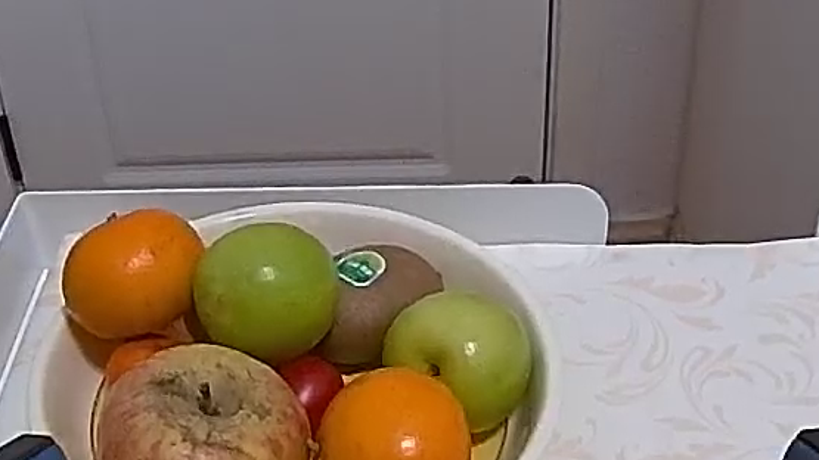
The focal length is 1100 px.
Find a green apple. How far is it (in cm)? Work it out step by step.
Pixel: (468, 339)
Endpoints: (409, 306), (523, 395)
Apparent size = sqrt((523 - 409)**2 + (395 - 306)**2) = 145 px
True size ~ 5.3 cm
Depth = focal length * true size / apparent size = 1100 * 5.3 / 145 = 40.2 cm
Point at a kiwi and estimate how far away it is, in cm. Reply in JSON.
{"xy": [385, 279], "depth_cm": 43.6}
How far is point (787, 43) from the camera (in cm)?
106.1
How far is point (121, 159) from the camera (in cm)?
153.5
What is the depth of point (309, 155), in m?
1.537
